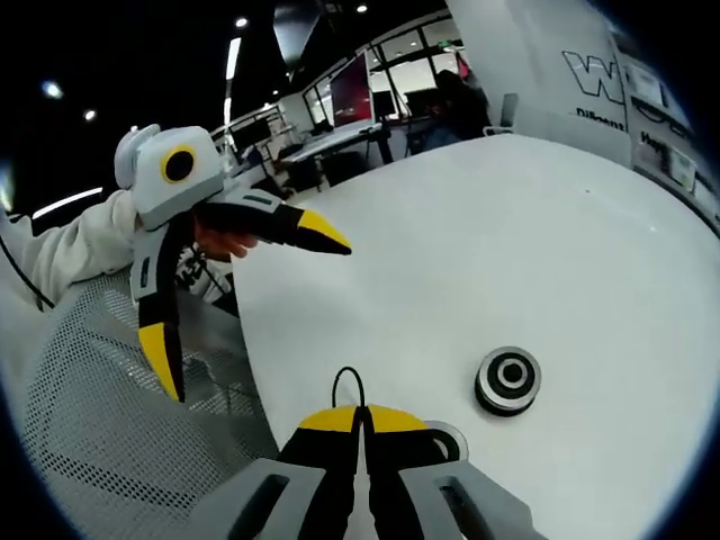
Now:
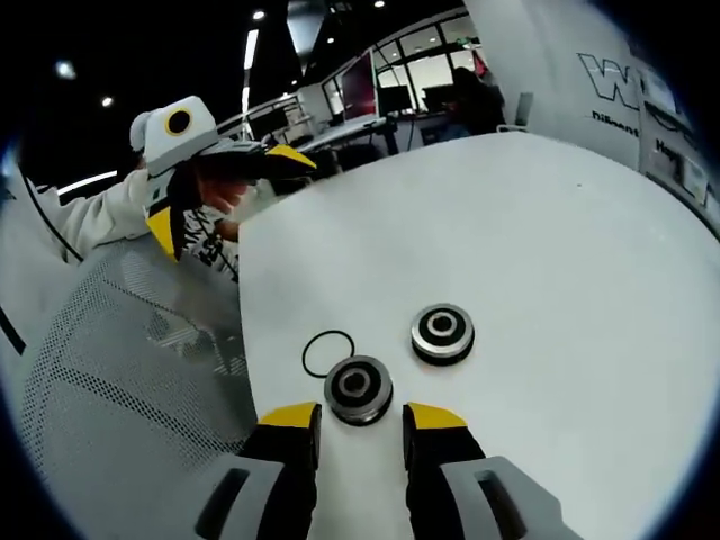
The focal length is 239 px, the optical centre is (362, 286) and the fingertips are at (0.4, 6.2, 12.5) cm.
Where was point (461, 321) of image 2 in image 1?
[530, 368]
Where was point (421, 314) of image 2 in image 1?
[487, 361]
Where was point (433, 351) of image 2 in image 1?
[503, 404]
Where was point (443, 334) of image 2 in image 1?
[515, 386]
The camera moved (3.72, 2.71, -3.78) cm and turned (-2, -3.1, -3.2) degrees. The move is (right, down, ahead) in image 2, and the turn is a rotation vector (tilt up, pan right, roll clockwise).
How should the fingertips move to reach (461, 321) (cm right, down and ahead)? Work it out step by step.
Match in image 1: (530, 368)
Lens distortion: too large to triangulate
Depth by eye: about 14.6 cm
Right of the camera: about 6.5 cm
Down from the camera: about 2.3 cm
From the fingertips = (right, down, depth) - fingertips = (6.5, 2.3, 14.6) - (0.4, 6.2, 12.5) = (6.1, -3.9, 2.1) cm
If I closed now, would that point be between the fingertips? no
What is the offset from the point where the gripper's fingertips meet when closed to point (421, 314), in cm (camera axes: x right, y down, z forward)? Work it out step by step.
Match in image 1: (487, 361)
Lens distortion: too large to triangulate
Depth by eye: about 16.1 cm
Right of the camera = (x - centre x) * depth / focal length = (421 - 362) * 16.1 / 239 = 4.0 cm
Down from the camera = (y - centre y) * depth / focal length = (314 - 286) * 16.1 / 239 = 1.9 cm
From the fingertips = (right, down, depth) - fingertips = (4.0, 1.9, 16.1) - (0.4, 6.2, 12.5) = (3.6, -4.3, 3.6) cm
If I closed now, would that point be between the fingertips? no
